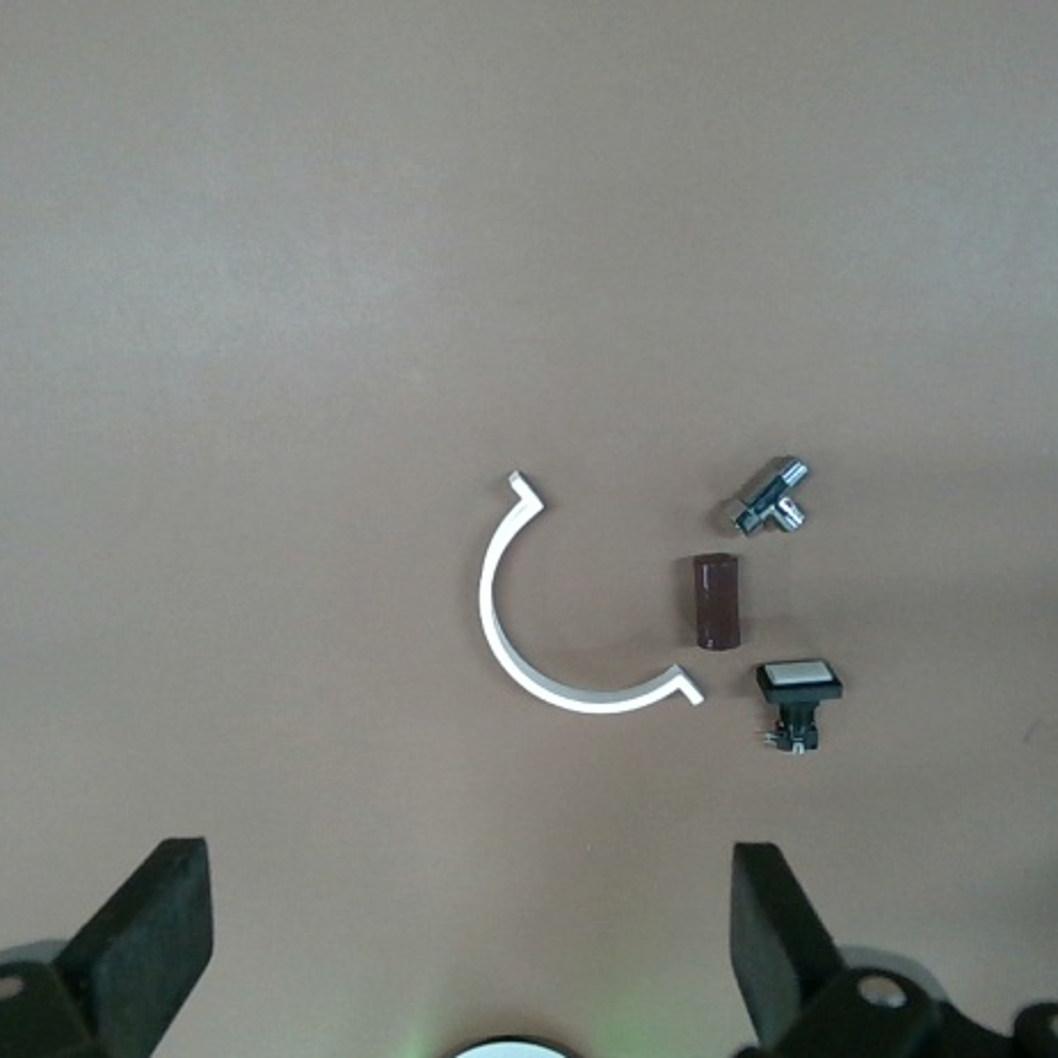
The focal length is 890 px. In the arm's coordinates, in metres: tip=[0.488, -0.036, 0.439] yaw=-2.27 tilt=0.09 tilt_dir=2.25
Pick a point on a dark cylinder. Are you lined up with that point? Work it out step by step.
Dark cylinder: at (714, 572)
Spot straight below the gripper: (522, 533)
Error right in the image ≈ 0.126 m
Error up in the image ≈ -0.025 m
Image right, in the arm's axes = (cos(yaw), sin(yaw)) = (cos(-2.27), sin(-2.27)) = (-0.644, -0.765)
Image up, in the arm's axes = (-sin(yaw), cos(yaw)) = (0.765, -0.644)
Move = error right × image right + error up × image up = 0.126 × (-0.644, -0.765) + (-0.025) × (0.765, -0.644) = (-0.100, -0.080) m
Goal = tip + move = (0.488, -0.036) + (-0.100, -0.080) = (0.388, -0.116) m
Length of the move = √((-0.100)² + (-0.080)²) = 0.128 m
Lined up (within 0.02 m)? 0.128 ≥ 0.02, so no
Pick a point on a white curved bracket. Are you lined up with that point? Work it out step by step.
White curved bracket: at (672, 679)
Spot straight below the gripper: (522, 533)
Error right in the image ≈ 0.101 m
Error up in the image ≈ -0.100 m
Image right, in the arm's axes = (cos(yaw), sin(yaw)) = (cos(-2.27), sin(-2.27)) = (-0.644, -0.765)
Image up, in the arm's axes = (-sin(yaw), cos(yaw)) = (0.765, -0.644)
Move = error right × image right + error up × image up = 0.101 × (-0.644, -0.765) + (-0.100) × (0.765, -0.644) = (-0.142, -0.013) m
Goal = tip + move = (0.488, -0.036) + (-0.142, -0.013) = (0.346, -0.049) m
Length of the move = √((-0.142)² + (-0.013)²) = 0.143 m
Lined up (within 0.02 m)? 0.143 ≥ 0.02, so no
